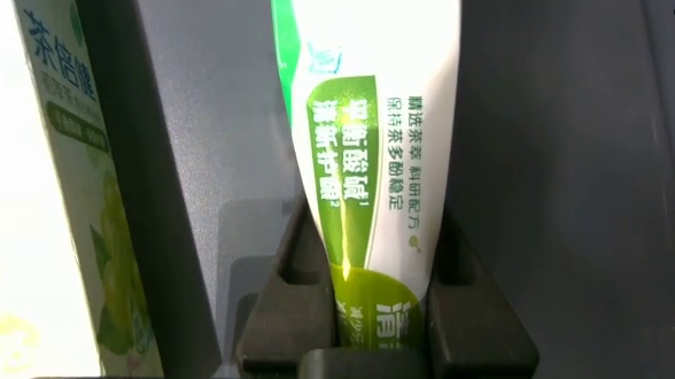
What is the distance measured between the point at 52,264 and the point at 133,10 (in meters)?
0.095

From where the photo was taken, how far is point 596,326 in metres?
0.180

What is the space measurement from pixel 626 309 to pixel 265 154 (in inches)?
7.28

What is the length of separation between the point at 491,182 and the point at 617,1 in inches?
4.61

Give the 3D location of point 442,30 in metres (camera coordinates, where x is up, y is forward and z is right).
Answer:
(0.026, 0.062, 0.017)

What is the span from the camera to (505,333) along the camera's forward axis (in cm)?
7.4

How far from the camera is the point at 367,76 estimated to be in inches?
2.44

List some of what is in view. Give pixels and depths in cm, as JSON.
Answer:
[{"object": "box", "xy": [369, 151], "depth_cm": 6.5}]

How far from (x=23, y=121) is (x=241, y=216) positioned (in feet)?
0.235

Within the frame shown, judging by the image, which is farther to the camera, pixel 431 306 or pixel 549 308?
pixel 549 308

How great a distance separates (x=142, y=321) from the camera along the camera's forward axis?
11.7 cm

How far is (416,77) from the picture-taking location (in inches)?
2.43

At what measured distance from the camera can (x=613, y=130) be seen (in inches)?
7.40

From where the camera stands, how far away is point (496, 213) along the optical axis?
0.553 feet

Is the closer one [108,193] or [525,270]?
[108,193]

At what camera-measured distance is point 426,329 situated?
0.082 m

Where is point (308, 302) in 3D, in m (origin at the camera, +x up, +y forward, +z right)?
(-0.024, 0.080, -0.006)

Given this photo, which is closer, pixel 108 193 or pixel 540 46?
pixel 108 193
